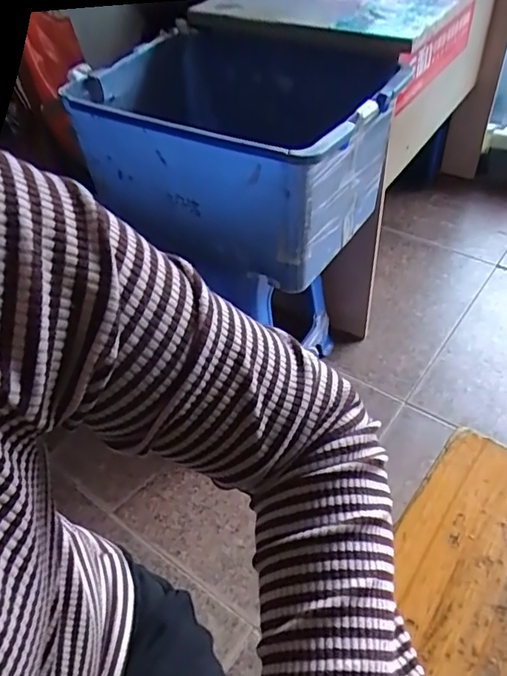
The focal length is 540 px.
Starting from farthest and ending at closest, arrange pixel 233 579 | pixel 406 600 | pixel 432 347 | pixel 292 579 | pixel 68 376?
pixel 432 347, pixel 233 579, pixel 406 600, pixel 292 579, pixel 68 376

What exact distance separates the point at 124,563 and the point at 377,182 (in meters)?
0.85

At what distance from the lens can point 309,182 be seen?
752 mm

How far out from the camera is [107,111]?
880 mm

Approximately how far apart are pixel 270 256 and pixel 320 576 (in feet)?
2.24

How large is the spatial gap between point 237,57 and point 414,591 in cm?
103.4

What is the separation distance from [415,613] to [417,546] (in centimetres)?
3.8

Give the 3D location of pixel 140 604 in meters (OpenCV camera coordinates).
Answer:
(-0.087, 0.205, 0.411)

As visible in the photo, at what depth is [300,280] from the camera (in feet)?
2.94

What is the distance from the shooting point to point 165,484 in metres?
1.19

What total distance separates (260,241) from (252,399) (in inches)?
25.73

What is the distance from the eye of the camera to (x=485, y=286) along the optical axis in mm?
1522

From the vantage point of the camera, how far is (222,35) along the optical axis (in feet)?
3.40

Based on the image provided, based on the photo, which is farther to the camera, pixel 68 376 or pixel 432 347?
pixel 432 347

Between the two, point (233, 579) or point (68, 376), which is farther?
point (233, 579)

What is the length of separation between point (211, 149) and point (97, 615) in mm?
646

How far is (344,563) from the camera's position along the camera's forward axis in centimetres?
25.5

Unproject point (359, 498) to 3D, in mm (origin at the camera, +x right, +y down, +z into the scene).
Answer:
(55, 82, 275)

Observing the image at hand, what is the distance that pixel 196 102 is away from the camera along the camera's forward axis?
1.11m

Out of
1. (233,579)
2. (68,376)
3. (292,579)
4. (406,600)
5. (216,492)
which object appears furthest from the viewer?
(216,492)

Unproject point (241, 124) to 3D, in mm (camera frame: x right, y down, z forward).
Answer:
(-25, -437, 1097)

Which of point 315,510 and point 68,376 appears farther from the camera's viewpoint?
point 315,510

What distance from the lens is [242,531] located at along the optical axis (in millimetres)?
1111
